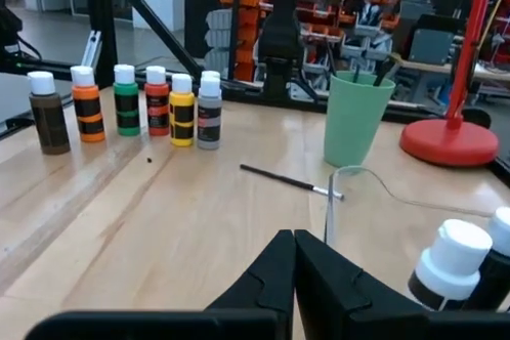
1. What is the position of the thin dark paintbrush expressed in the camera frame? Axes: x right, y forward, z up. Answer in centimeters.
2.6, 43.9, 1.4
2. I need the 3D location of the green cup in the camera's coordinate frame (x right, y forward, z up). What is it in centimeters?
13.5, 44.1, 9.3
